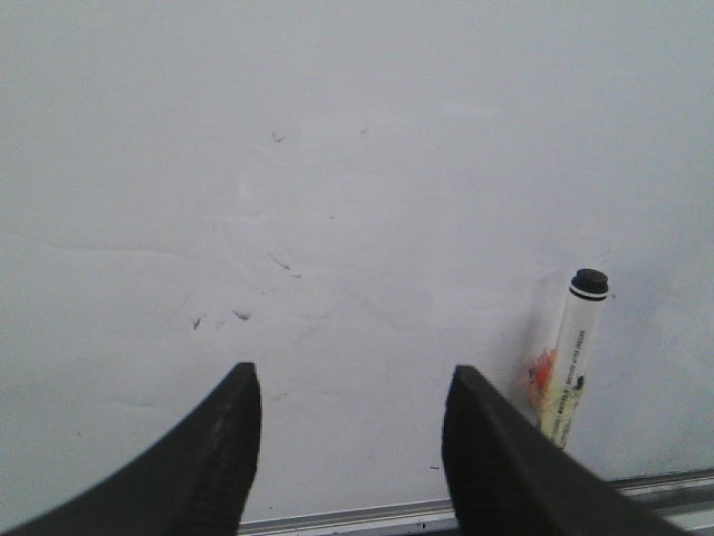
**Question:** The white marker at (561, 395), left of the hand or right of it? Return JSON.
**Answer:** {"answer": "right"}

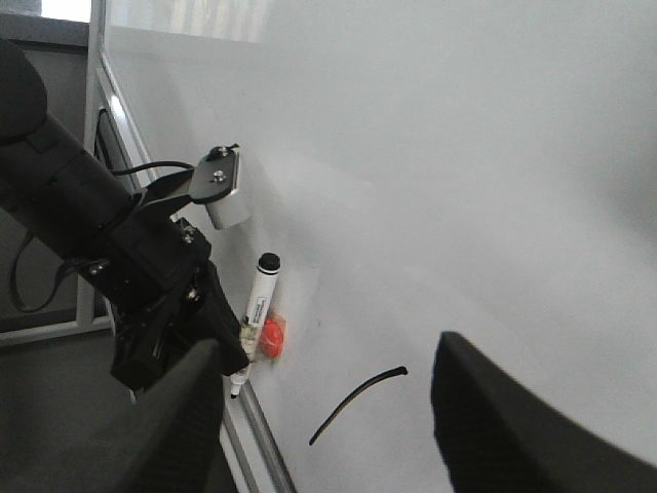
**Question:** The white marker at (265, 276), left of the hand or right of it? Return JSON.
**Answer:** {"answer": "left"}

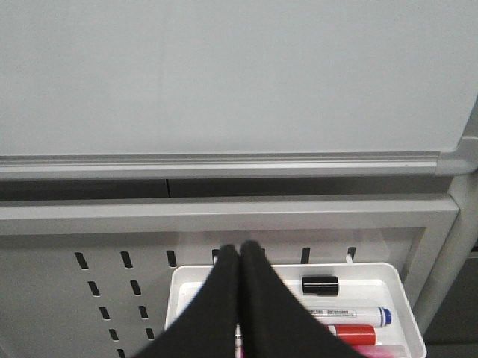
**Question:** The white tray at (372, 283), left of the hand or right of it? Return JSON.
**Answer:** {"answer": "right"}

